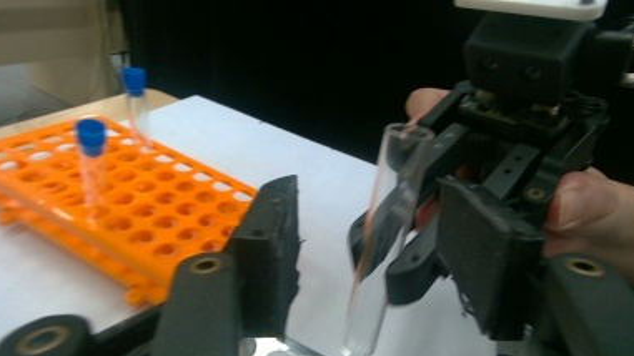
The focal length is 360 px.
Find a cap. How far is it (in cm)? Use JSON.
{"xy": [89, 127], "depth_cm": 21.2}
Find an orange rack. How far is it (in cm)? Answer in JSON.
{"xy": [172, 208], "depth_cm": 28.4}
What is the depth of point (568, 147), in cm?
14.5
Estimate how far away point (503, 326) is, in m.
0.078
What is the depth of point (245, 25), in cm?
117.9
